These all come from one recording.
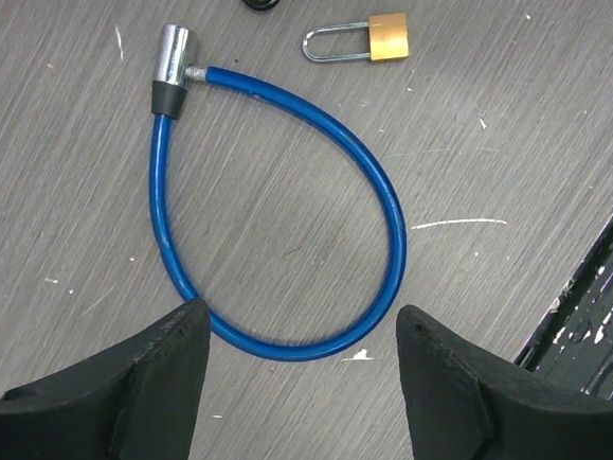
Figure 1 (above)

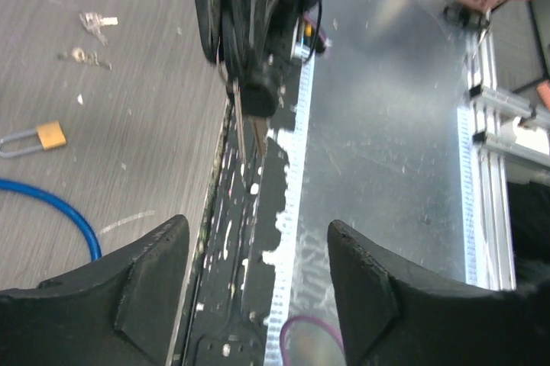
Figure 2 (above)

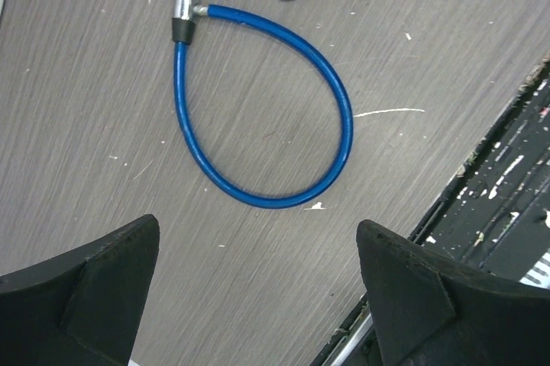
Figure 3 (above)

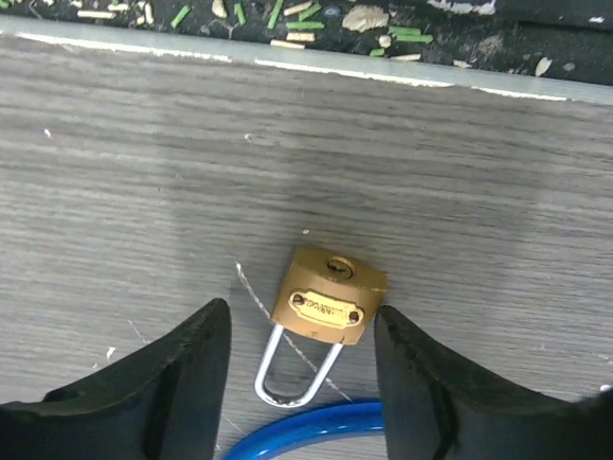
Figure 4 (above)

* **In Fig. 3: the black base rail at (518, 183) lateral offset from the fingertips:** Right 25.6cm.
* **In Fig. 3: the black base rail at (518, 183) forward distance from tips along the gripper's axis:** 12.6cm.
